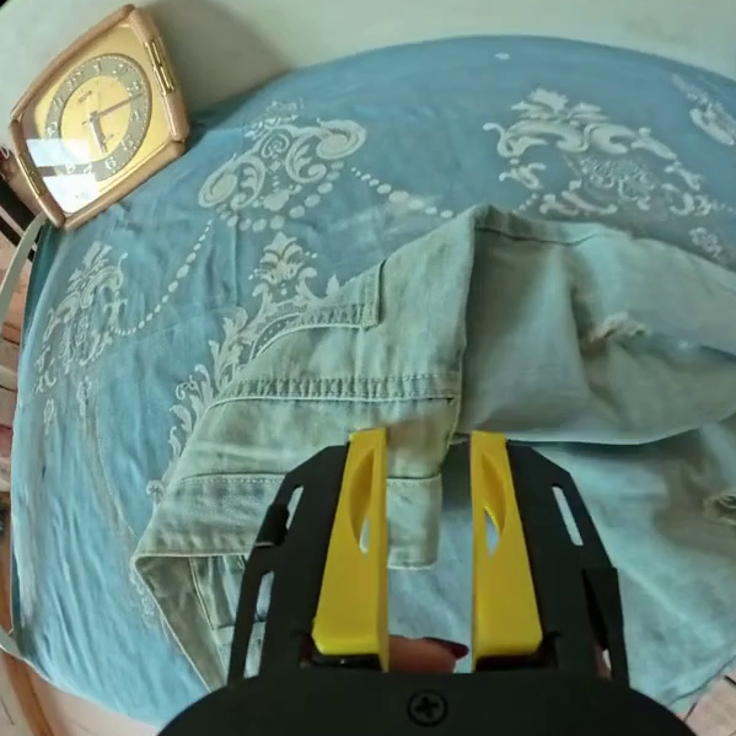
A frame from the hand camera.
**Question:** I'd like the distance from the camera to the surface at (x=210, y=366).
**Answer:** 40 cm

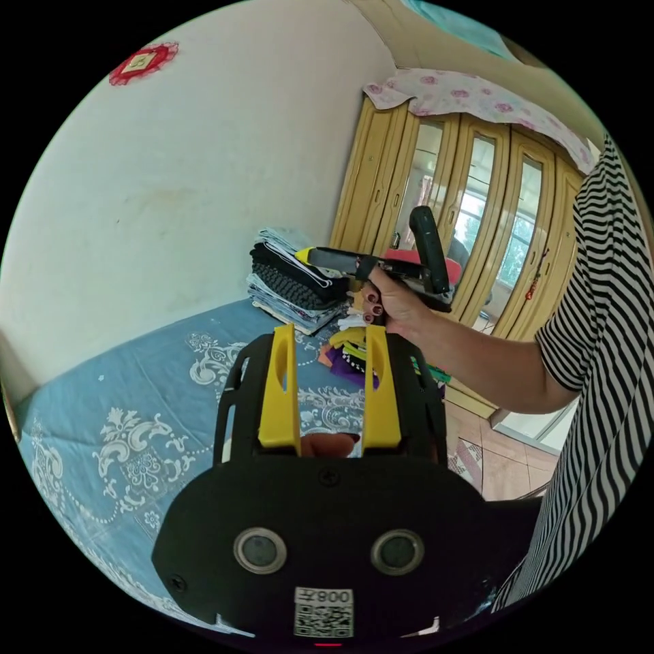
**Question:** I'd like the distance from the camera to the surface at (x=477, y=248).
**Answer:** 112 cm

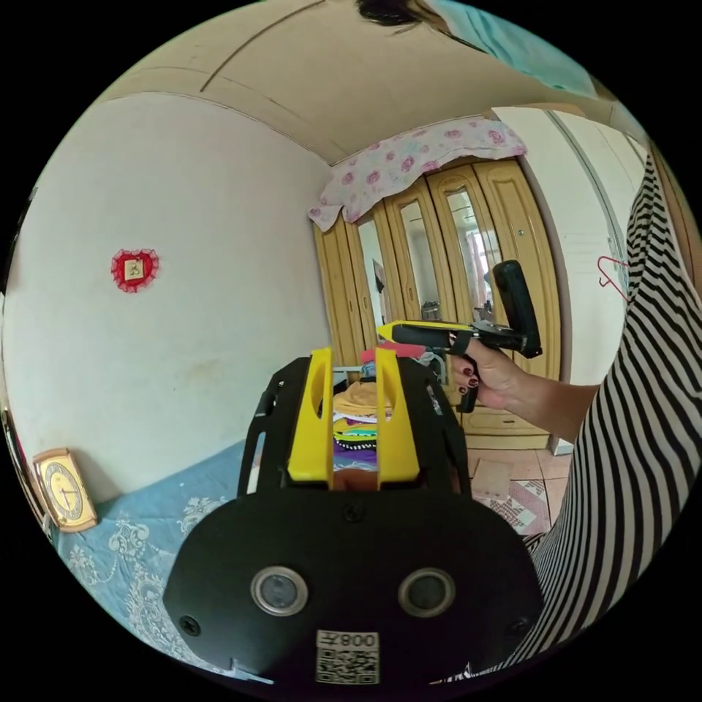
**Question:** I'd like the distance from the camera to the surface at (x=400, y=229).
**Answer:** 163 cm

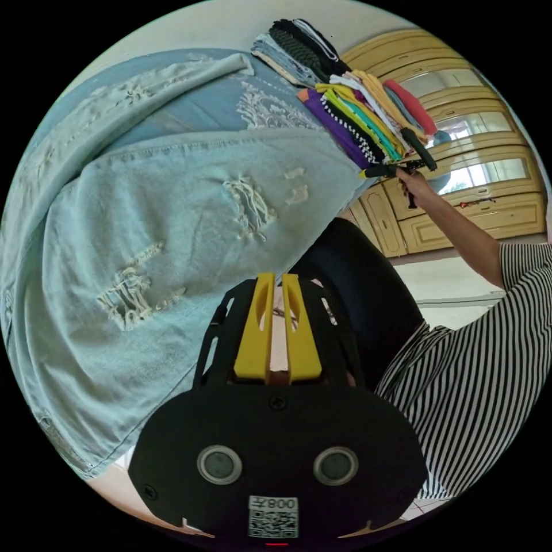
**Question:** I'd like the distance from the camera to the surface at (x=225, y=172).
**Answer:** 25 cm

